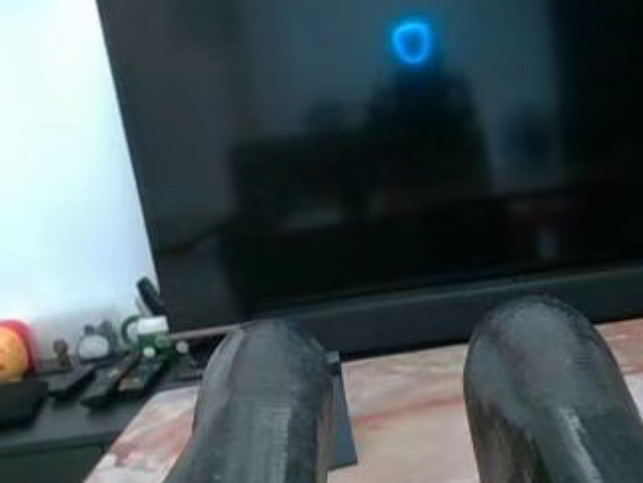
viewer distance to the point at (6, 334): 61.6 inches
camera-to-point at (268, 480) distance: 2.6 inches
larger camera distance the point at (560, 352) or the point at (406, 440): the point at (406, 440)
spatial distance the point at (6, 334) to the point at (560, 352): 63.6 inches
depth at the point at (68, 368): 61.3 inches
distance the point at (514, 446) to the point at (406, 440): 22.1 inches
